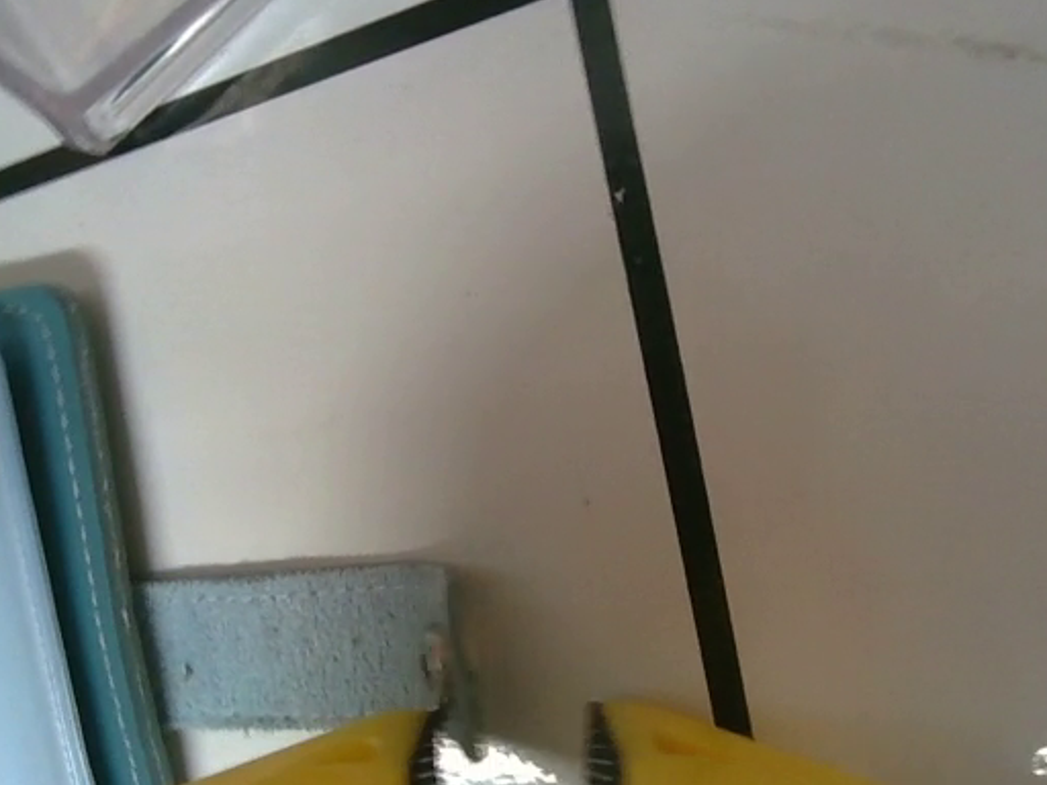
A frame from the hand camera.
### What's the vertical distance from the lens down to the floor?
It's 3.4 inches up.

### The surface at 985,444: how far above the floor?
Its height is 0.0 inches.

